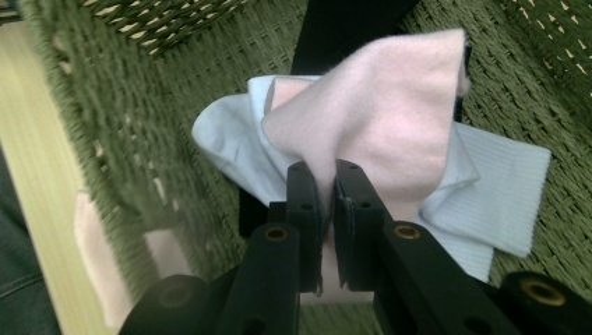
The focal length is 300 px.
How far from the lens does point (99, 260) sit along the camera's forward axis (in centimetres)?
24.4

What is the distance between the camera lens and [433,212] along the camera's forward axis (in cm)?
17.8

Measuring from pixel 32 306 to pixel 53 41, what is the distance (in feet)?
1.150

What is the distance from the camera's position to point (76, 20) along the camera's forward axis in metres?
0.161

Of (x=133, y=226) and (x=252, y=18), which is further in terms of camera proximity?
(x=252, y=18)

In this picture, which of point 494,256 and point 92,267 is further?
point 92,267

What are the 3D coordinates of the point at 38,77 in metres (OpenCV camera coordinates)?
(-0.236, -0.082, 0.277)

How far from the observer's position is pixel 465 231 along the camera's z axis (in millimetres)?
181

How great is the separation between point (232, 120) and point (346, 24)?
4.20 inches

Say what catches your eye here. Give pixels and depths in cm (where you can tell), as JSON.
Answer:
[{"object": "pink sock", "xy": [390, 119]}, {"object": "black sock", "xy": [342, 27], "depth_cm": 21.7}, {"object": "green woven basket", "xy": [105, 140], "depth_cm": 13.7}, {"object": "pale blue sock", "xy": [489, 189], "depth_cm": 18.7}]

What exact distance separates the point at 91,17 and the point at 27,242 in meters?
0.318

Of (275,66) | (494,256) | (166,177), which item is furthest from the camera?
(275,66)

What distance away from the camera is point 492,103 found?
0.205 meters

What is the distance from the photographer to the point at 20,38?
11.25 inches

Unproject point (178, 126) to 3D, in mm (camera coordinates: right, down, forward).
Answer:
(-90, -31, 233)

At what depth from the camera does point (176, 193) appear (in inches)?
6.92

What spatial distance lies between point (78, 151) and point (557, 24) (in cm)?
26.8

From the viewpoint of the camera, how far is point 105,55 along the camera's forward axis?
17.3cm
